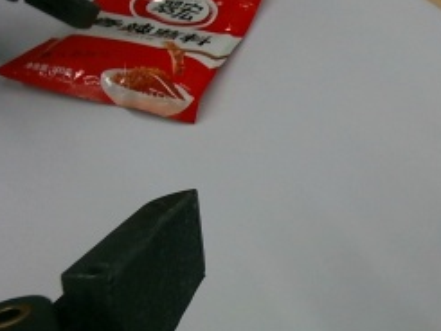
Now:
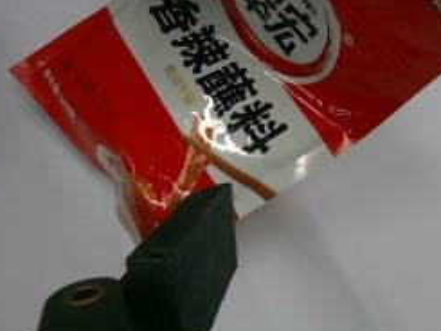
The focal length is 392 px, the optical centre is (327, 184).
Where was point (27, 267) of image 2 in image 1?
[55, 176]
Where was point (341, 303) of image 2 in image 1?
[306, 168]
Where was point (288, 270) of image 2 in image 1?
[259, 153]
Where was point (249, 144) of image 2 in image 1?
[199, 42]
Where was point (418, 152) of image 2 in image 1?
[358, 64]
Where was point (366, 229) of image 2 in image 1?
[320, 119]
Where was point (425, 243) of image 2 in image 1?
[374, 122]
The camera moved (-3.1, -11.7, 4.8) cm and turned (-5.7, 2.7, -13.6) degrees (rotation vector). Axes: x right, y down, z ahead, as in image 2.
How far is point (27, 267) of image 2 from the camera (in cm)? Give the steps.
Same point in image 1: (55, 176)
Lens distortion: small
Corrected for the turn = (55, 176) rotated by (5.7, -2.7, 13.6) degrees = (37, 67)
Disparity in y = 67 - 267 = -200 px
Pixels from centre = 67 - 184 = -117 px
Depth = (focal length * move down - pixels from centre * move ahead) / disparity = (392 * (-11.7) - (-117) * 4.8) / (-200) = (-4586.4 - (-561.6)) / (-200) = -4024.8 / (-200) = 20.1 cm
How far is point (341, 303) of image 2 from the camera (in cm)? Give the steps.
Same point in image 1: (306, 168)
Lens distortion: small
Corrected for the turn = (306, 168) rotated by (5.7, -2.7, 13.6) degrees = (296, 122)
Disparity in y = 122 - 303 = -181 px
Pixels from centre = 122 - 184 = -62 px
Depth = (focal length * move down - pixels from centre * move ahead) / disparity = (392 * (-11.7) - (-62) * 4.8) / (-181) = (-4586.4 - (-297.6)) / (-181) = -4288.8 / (-181) = 23.7 cm
